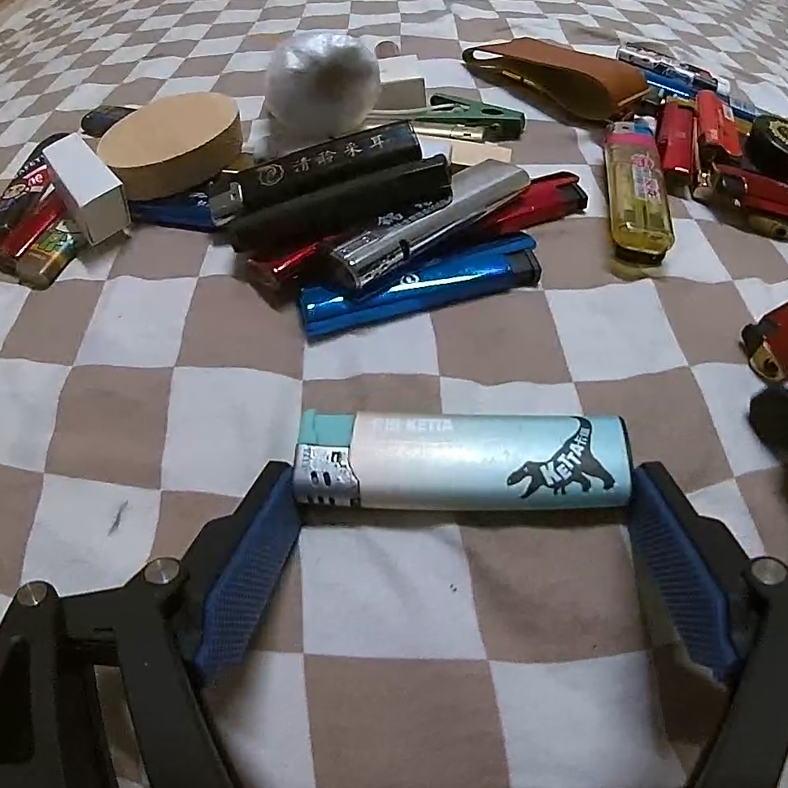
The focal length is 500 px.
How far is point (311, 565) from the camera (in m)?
0.101
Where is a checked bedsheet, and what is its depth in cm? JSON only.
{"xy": [385, 676], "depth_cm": 8.7}
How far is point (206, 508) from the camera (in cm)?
10.5
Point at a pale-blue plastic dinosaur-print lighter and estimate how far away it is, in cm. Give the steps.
Pixel: (466, 460)
Edge pixels: (461, 511), (463, 415)
Span in the image = sqrt((463 - 461)^2 + (511 - 415)^2) = 96 px
True span ≈ 2.3 cm
Depth = focal length * true span / span in the image = 500 * 2.3 / 96 = 12.0 cm
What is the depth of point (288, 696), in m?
0.080
